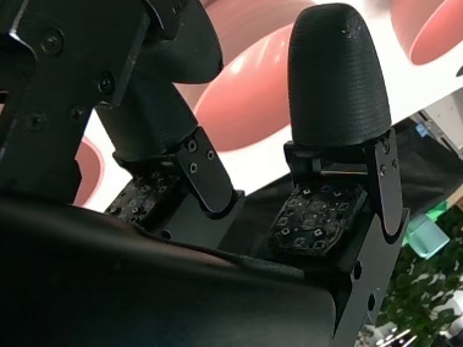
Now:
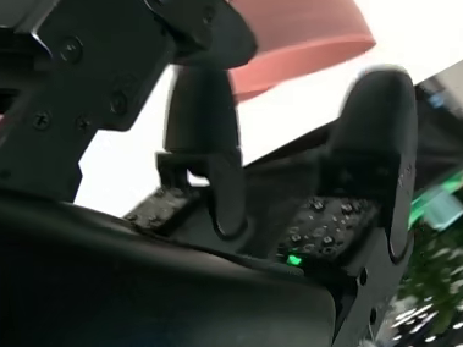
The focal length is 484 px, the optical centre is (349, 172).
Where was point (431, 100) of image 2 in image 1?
[417, 130]
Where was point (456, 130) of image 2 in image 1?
[439, 159]
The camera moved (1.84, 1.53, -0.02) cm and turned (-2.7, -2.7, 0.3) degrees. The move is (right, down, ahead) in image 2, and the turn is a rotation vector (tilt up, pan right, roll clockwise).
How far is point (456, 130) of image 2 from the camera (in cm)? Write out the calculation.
In image 1: (439, 159)
Lens distortion: small
Corrected for the turn = (439, 159) rotated by (2.7, 2.7, -0.3) degrees = (463, 135)
Disparity in x = 463 − 456 = 7 px, too small to triangulate
Depth by eye ≈ 117.3 cm
